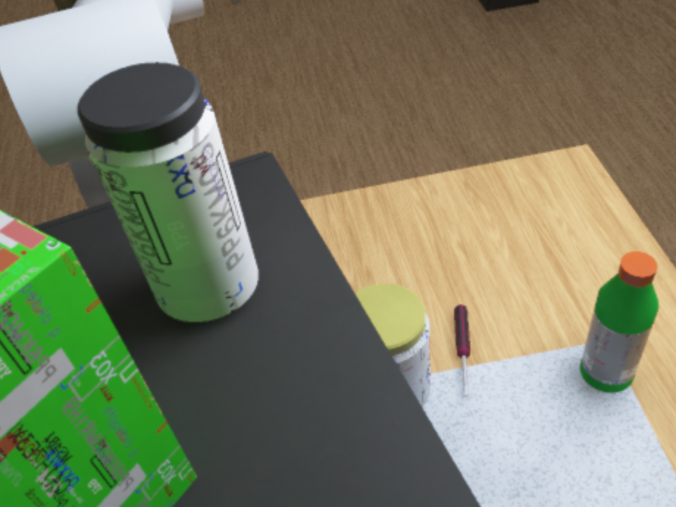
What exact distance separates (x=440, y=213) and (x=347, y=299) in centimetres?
46.6

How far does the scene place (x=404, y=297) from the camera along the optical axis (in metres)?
0.635

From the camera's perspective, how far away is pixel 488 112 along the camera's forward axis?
2.625 metres

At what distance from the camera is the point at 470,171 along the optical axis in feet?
3.075

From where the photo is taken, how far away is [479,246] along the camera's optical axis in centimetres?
83.9

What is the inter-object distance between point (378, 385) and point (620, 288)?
303mm

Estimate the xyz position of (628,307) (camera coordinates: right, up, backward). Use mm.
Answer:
(252, -47, -597)

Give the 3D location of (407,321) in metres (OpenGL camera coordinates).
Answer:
(0.062, -0.060, -0.616)

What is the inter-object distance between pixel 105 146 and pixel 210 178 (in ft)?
0.178

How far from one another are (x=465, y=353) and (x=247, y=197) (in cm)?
31.3

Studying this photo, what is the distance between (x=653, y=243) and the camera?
31.97 inches

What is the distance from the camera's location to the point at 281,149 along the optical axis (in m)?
2.596

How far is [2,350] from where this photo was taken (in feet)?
0.782

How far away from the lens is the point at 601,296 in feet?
2.030

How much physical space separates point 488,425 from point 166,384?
0.367 metres

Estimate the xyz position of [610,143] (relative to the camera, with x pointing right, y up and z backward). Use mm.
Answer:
(955, 387, -2427)

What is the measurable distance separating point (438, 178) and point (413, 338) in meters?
0.378

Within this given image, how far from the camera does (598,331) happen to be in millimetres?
634
